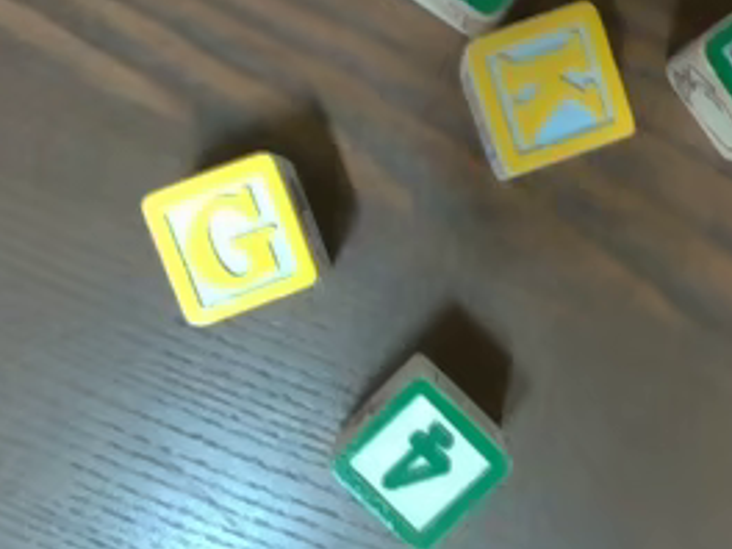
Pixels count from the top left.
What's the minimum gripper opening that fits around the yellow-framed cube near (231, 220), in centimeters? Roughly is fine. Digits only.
3

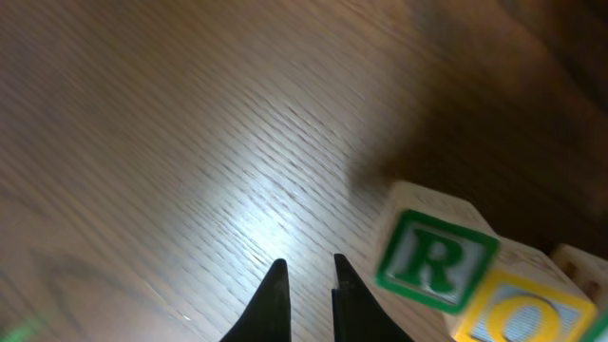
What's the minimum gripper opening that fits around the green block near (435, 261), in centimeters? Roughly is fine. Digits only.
3

